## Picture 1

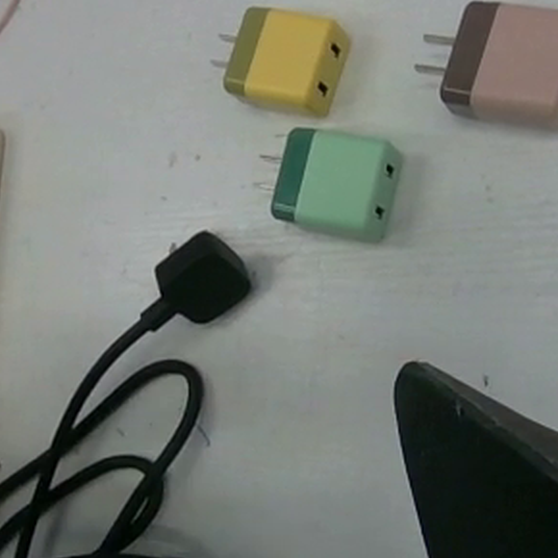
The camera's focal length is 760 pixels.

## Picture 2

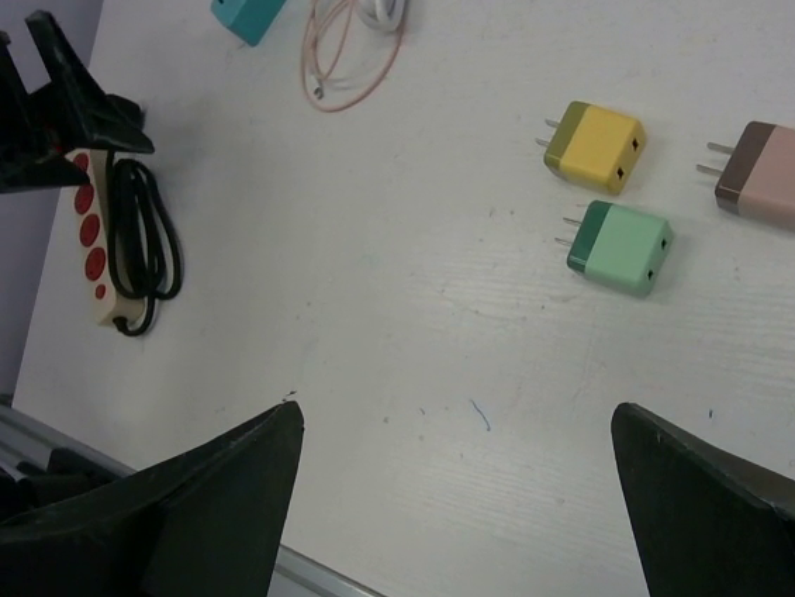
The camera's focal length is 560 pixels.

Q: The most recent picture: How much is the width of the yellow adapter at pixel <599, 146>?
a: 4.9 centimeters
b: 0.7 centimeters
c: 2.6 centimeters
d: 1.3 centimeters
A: a: 4.9 centimeters
